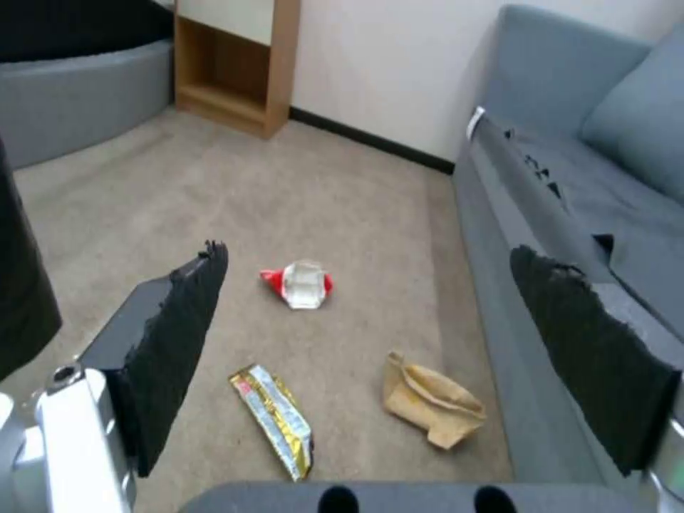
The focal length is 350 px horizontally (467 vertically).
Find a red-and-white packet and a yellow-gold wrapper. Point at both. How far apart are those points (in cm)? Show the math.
Red-and-white packet: pixel (298, 283), depth ≈ 76.0 cm
Yellow-gold wrapper: pixel (275, 416), depth ≈ 54.2 cm
Offset across the image ≈ 14.4 cm
Depth offset = 76.0 − 54.2 = 21.8 cm
Total distance = √(offset across the image² + depth offset²) = √(14.4² + 21.8²) = 26.1 cm
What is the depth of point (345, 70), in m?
1.58
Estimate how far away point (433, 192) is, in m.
1.45
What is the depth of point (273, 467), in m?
0.51
